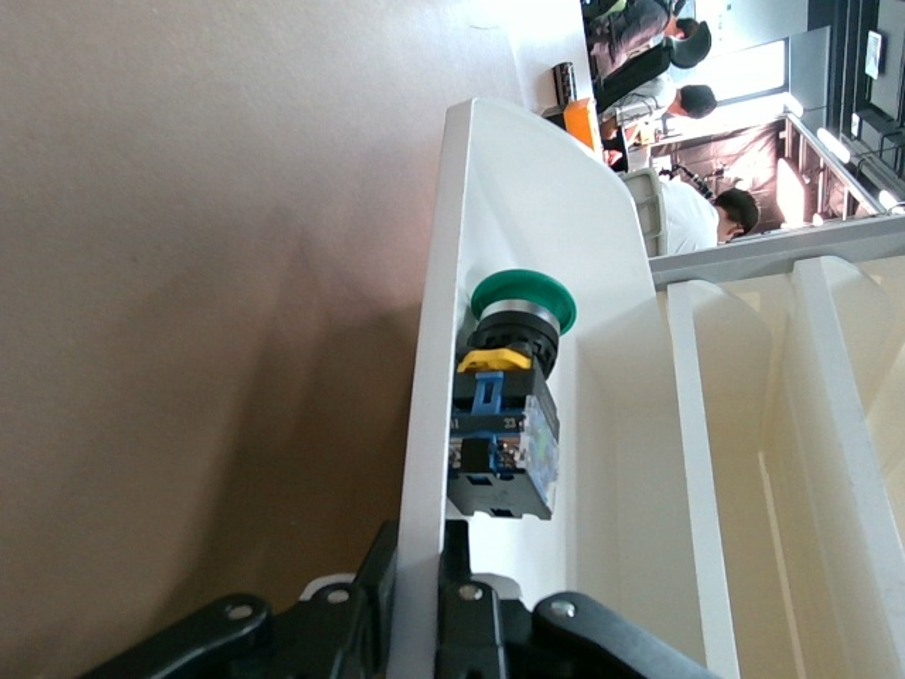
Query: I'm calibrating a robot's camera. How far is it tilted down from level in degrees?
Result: 23
